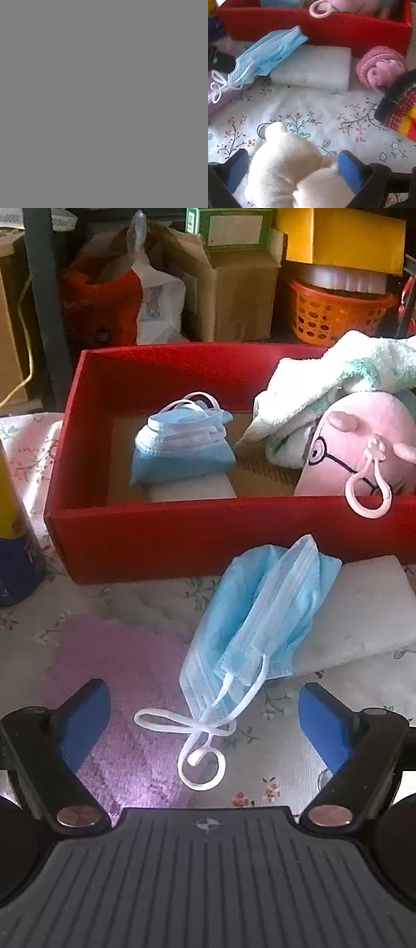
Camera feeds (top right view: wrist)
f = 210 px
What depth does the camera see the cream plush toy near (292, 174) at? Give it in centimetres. About 12.8cm.
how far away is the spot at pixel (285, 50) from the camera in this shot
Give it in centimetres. About 24.7cm from the camera.
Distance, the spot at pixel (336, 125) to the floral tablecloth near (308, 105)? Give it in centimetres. It's about 4.3cm.
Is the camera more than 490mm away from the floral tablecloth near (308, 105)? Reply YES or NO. NO
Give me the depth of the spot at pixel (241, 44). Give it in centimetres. 32.6cm or so.
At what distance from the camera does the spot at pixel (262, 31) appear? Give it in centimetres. 29.4cm from the camera.
